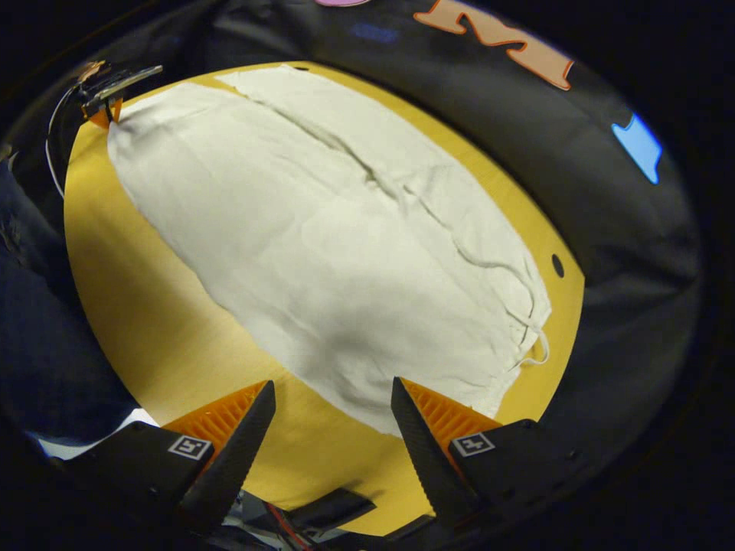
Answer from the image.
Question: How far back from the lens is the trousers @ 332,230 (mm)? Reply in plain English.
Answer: The depth of the trousers @ 332,230 is 232 millimeters.

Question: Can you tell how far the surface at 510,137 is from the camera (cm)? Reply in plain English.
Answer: The surface at 510,137 has a depth from the camera of 39.1 centimeters.

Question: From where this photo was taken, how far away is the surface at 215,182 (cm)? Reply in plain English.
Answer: The distance between the lens and the surface at 215,182 is 21.3 centimeters.

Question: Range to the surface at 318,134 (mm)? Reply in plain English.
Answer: The surface at 318,134 has a depth from the camera of 285 millimeters.

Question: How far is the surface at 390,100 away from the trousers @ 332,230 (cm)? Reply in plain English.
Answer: Going straight from the surface at 390,100 to the trousers @ 332,230 covers 46.5 centimeters.

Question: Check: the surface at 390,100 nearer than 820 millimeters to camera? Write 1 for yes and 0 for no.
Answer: 1

